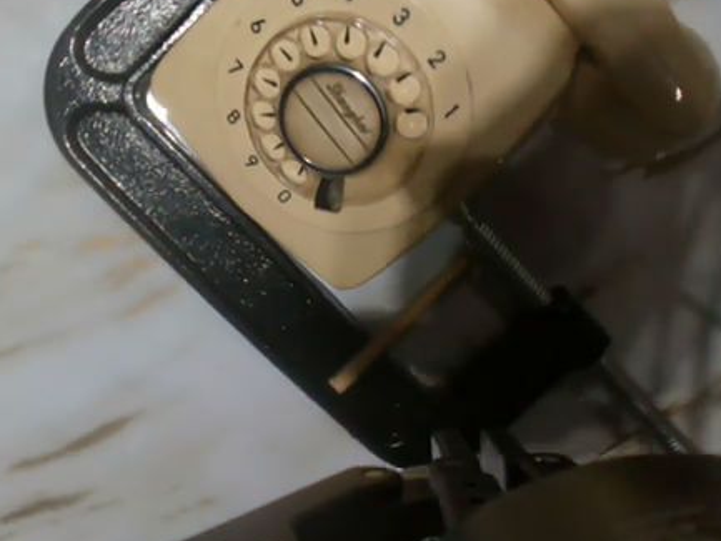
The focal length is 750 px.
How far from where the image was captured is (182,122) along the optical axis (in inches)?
13.21

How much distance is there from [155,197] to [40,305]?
0.273 feet

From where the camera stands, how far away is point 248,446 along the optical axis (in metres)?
0.405

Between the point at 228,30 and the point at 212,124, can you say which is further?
the point at 212,124

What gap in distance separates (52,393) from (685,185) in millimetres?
353

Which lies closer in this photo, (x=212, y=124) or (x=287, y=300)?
(x=212, y=124)

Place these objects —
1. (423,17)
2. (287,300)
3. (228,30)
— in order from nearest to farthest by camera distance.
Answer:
1. (423,17)
2. (228,30)
3. (287,300)

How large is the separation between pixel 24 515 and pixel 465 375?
24.7 cm

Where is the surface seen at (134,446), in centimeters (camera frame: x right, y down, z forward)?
(-12.1, 9.4, 39.8)

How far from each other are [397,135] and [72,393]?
220mm

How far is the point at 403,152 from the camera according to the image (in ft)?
1.017

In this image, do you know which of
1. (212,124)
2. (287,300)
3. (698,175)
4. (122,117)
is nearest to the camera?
(212,124)

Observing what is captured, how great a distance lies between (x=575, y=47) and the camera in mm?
296

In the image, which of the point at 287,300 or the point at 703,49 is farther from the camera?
the point at 287,300

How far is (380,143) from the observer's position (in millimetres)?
301

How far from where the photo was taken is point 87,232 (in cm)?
37.9

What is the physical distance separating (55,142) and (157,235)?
65mm

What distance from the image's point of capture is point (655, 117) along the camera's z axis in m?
0.303

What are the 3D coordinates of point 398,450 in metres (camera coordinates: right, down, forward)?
(0.020, 0.096, 0.401)

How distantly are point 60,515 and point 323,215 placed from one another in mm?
222

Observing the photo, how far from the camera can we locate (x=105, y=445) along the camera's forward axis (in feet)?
1.301

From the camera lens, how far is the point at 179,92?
32.9 cm

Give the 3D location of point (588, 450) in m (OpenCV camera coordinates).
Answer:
(0.129, 0.102, 0.428)
